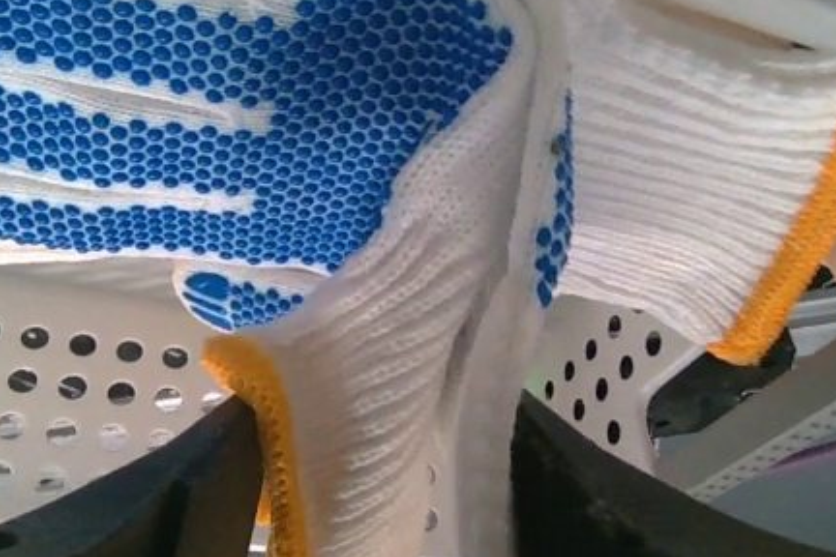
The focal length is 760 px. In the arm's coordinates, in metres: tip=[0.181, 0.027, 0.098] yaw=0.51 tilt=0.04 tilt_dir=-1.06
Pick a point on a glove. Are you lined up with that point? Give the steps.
Glove: pixel (291, 103)
Where the gripper would land: (385, 404)
Offset right in the image ≈ -0.019 m
Offset up in the image ≈ 0.034 m
Image right, in the arm's axes = (cos(yaw), sin(yaw)) = (cos(0.51), sin(0.51)) = (0.873, 0.488)
Image up, in the arm's axes = (-sin(yaw), cos(yaw)) = (-0.488, 0.873)
Move = offset right · image right + offset up · image up = -0.019 · (0.873, 0.488) + 0.034 · (-0.488, 0.873) = (-0.033, 0.020) m
Goal = tip + move = (0.181, 0.027) + (-0.033, 0.020) = (0.148, 0.047) m
Length of the move = √((-0.033)² + 0.020²) = 0.039 m
Lined up (within 0.02 m)? 0.039 ≥ 0.02, so no
